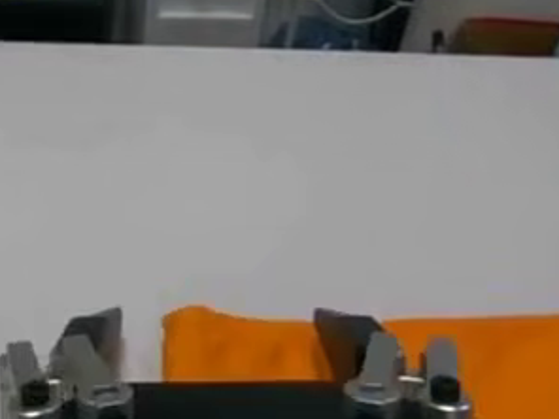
is pixel x=289, y=238 closer than 23 cm to the camera
True or false?
False.
How far away does pixel x=531, y=6 sit from the point where this was shot (centimeters)? A rough figure will do. Leave out the unit.
218
Does pixel x=212, y=259 appear closer to the camera than pixel x=363, y=83 in this picture? True or false?
True.
For this image, determine the depth of pixel x=306, y=212. In centimeters, please. A rough figure will do. Leave out the unit.
32
What's the depth to pixel x=4, y=248 (centimeters)? A rough figure will do. Leave out the unit.
25
Where along the depth axis is pixel x=516, y=27, counting from the camera (centimeters)? A rough figure will do. Leave out the unit.
213
